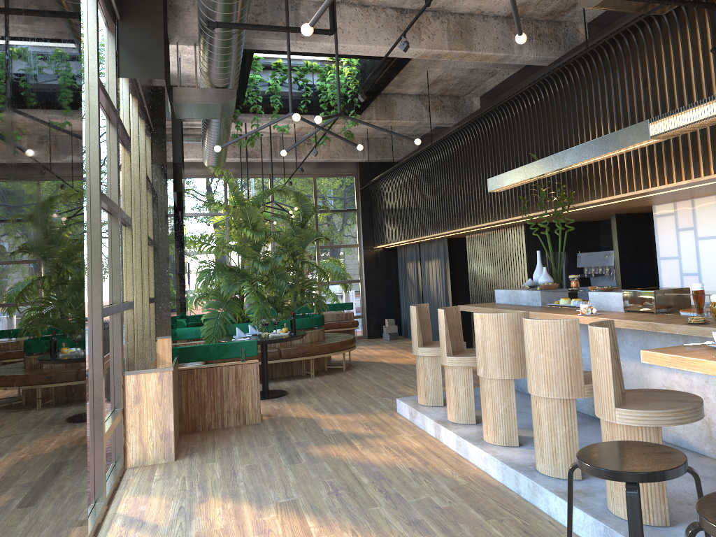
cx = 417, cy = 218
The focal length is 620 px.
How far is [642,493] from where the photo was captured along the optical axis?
10.1 feet

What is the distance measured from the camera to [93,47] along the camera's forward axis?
4353 mm

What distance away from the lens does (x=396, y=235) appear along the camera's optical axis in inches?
496

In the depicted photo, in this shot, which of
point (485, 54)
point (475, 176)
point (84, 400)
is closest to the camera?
point (84, 400)

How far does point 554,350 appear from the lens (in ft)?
12.5

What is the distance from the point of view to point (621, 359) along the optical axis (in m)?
4.88

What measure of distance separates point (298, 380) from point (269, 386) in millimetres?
466

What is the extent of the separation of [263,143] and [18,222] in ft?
40.4

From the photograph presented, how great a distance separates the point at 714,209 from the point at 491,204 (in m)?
3.04

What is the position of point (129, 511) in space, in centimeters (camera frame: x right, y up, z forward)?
(-189, -193, 409)

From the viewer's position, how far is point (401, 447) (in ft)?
17.0

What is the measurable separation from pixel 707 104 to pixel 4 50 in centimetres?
393

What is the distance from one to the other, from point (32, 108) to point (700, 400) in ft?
10.5

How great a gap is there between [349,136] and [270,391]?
12.9ft

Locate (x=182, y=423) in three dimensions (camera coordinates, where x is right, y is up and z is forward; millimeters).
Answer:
(-2323, -2030, 6162)

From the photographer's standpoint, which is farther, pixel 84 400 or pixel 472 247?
pixel 472 247

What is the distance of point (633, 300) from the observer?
4703 millimetres

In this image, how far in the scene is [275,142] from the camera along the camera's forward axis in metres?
13.1

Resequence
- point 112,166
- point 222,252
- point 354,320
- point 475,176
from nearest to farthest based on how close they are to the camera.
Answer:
1. point 112,166
2. point 475,176
3. point 222,252
4. point 354,320

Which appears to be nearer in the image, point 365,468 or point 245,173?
point 365,468

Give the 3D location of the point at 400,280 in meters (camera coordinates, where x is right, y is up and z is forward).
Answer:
(-0.38, -1.38, 14.01)

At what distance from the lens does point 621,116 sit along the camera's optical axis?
5830 mm

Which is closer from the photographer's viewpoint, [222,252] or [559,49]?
[559,49]
